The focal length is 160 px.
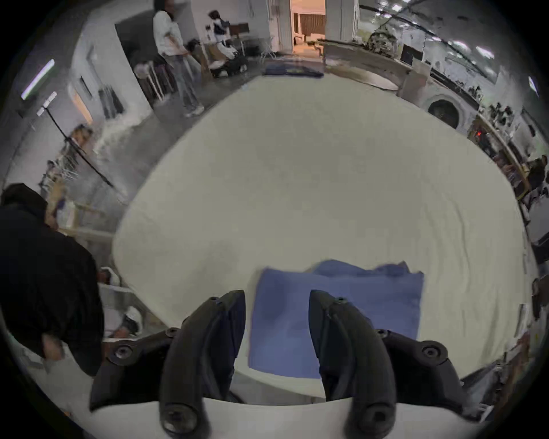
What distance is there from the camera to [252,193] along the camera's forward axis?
284 millimetres

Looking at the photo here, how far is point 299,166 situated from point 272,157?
6.0 centimetres

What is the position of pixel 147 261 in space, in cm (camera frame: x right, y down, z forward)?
(-24.2, 7.9, 24.2)

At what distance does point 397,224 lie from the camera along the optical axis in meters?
0.248

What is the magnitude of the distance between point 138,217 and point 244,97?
50.9cm

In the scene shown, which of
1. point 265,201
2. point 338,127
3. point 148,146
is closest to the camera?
point 265,201

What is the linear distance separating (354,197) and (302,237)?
0.127 meters

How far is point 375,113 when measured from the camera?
0.417 metres

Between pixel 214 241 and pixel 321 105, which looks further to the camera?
pixel 321 105

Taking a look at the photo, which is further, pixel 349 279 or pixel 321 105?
pixel 321 105

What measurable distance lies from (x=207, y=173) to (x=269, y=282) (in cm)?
24.7

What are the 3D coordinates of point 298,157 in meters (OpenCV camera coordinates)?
(0.049, -0.127, 0.316)

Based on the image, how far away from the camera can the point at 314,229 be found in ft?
0.826

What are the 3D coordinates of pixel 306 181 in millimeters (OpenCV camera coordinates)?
(58, -71, 290)

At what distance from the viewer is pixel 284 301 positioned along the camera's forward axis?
0.675 feet

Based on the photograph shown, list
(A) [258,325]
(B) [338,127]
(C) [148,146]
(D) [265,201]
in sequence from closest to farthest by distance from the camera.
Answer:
(A) [258,325], (D) [265,201], (B) [338,127], (C) [148,146]

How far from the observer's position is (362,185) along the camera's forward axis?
0.284 m

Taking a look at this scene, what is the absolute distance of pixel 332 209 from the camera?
0.265m

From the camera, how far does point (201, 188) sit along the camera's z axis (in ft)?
0.976

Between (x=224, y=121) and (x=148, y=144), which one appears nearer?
(x=224, y=121)

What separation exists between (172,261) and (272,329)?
19.6cm

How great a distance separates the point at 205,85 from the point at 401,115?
343.2 centimetres

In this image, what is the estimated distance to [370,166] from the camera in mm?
304
